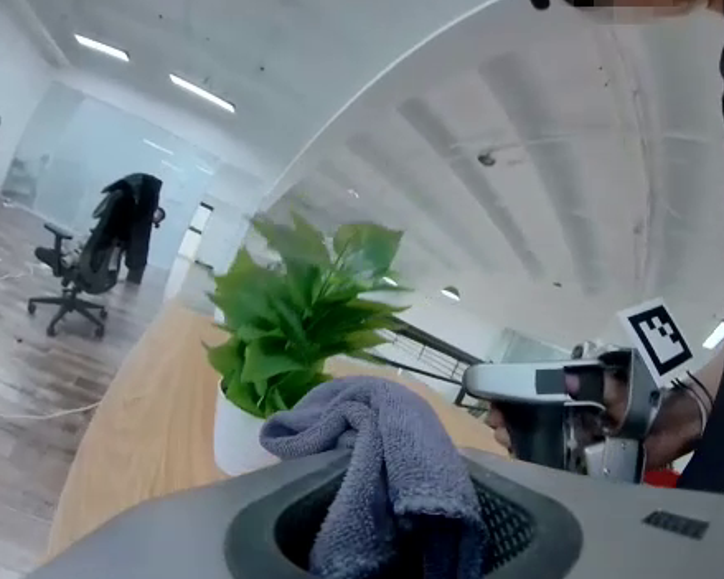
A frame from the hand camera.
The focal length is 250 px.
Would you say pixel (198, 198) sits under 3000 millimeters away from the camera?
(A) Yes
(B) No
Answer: (B)
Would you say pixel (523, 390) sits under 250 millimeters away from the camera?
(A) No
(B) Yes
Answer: (B)
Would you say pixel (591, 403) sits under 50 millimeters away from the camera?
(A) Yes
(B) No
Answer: (B)
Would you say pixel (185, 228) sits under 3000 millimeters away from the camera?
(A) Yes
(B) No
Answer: (B)
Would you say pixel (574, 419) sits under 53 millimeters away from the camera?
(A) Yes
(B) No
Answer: (B)
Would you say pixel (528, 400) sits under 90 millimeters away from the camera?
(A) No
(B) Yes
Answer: (A)
